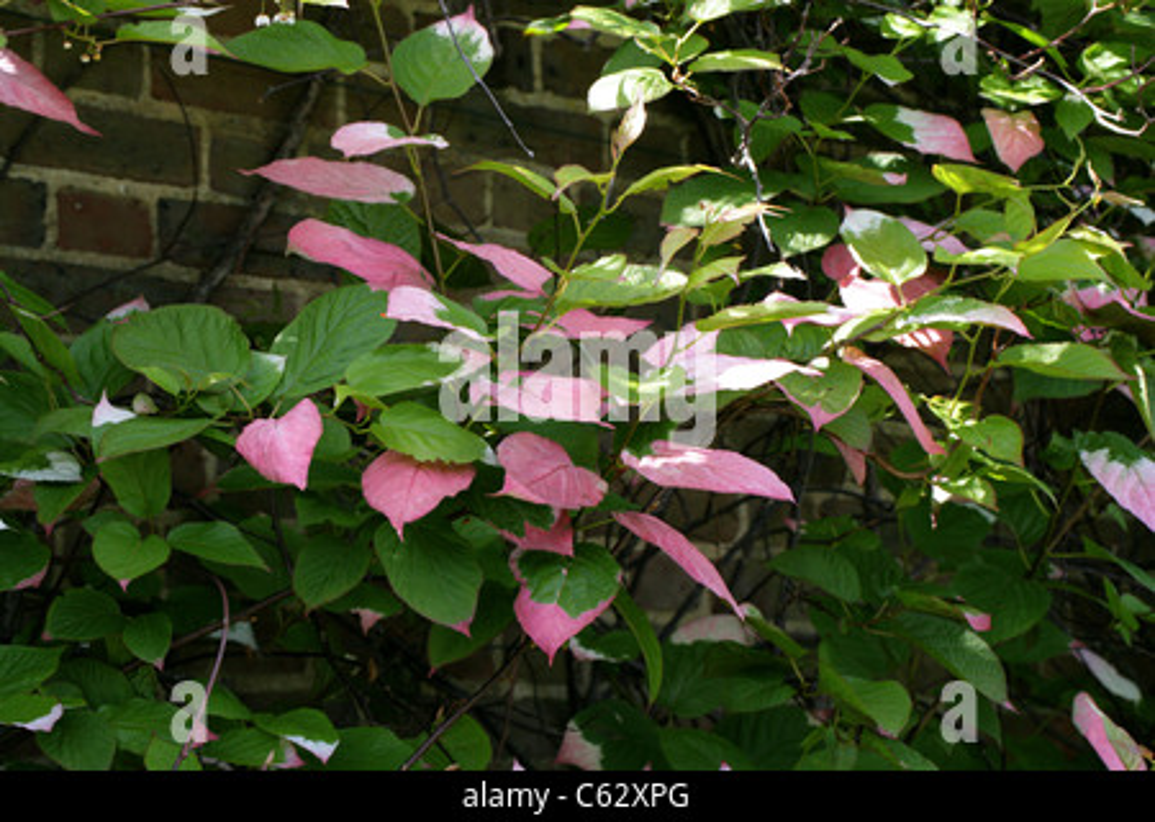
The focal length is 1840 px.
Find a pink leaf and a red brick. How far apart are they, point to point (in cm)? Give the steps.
Pink leaf: pixel (337, 178), depth ≈ 155.4 cm
Red brick: pixel (114, 147), depth ≈ 184.1 cm
Gap in the image plane ≈ 27.0 cm
Depth gap = 184.1 - 155.4 = 28.7 cm
Distance = √(gap in the image plane² + depth gap²) = √(27.0² + 28.7²) = 39.4 cm
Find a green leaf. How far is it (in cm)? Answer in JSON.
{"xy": [183, 348], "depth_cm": 142.2}
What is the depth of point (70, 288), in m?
1.817
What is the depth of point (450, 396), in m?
1.411
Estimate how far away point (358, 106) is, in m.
1.959
